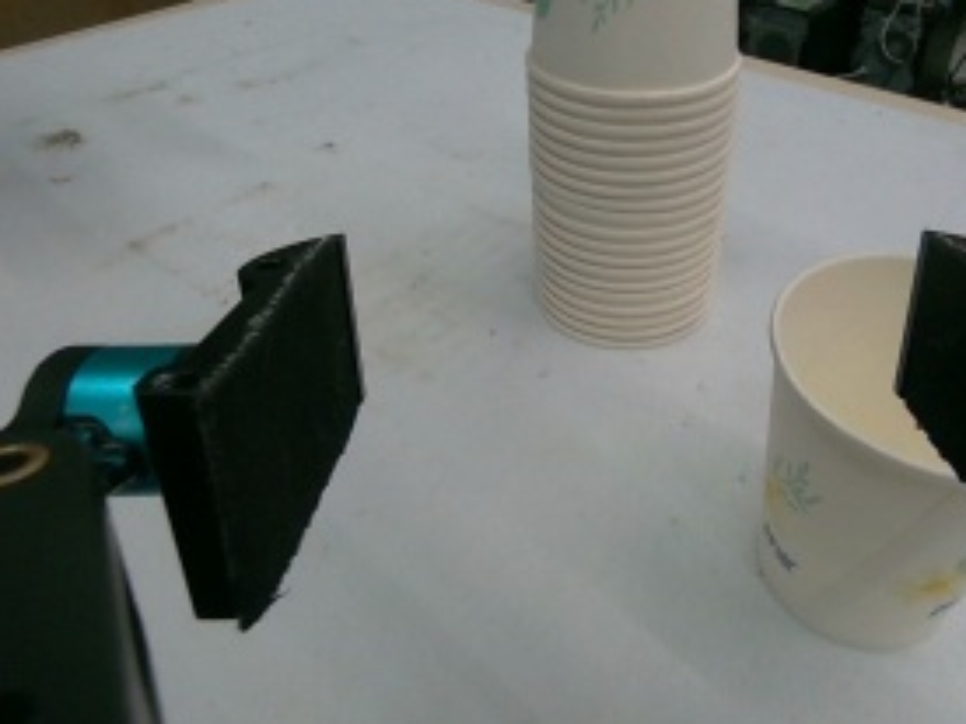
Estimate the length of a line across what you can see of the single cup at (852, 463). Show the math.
Real size ≈ 9.5 cm
Edges: (792, 284), (912, 642)
Apparent size = √((912 - 792)² + (642 - 284)²) = 378 px
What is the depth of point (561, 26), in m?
0.23
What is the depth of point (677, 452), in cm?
24.5
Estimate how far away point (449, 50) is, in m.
0.54
